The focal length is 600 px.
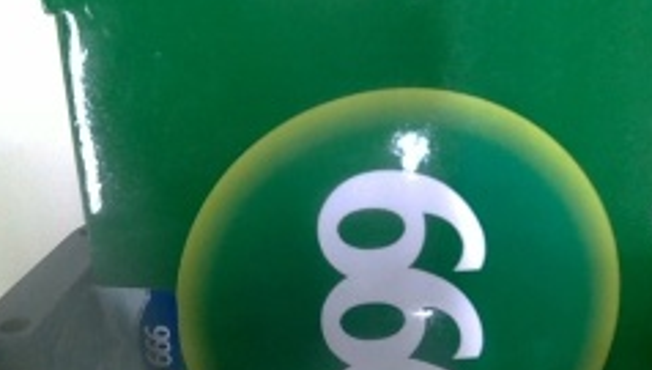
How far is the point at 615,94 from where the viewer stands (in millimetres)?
68

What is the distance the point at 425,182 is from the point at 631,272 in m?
0.028

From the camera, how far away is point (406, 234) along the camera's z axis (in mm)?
70

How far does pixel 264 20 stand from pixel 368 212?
2.5 centimetres

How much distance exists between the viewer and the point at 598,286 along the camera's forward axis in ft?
0.237

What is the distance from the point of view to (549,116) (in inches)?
2.68

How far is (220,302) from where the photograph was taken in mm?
73

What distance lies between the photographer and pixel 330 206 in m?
0.070

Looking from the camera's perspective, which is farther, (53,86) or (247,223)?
(53,86)

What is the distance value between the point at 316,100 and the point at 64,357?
0.139 ft

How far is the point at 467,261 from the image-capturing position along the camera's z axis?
71 millimetres

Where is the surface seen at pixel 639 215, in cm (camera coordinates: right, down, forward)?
(3.8, 0.4, 7.1)

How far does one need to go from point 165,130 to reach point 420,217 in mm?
31

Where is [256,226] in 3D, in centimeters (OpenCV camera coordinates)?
(-0.8, 0.5, 7.1)

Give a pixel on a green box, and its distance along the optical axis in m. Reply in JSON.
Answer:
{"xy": [390, 250], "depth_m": 0.071}

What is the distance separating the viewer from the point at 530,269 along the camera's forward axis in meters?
0.071

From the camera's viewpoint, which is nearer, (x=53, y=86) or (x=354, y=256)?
(x=354, y=256)

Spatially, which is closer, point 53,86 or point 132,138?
point 132,138
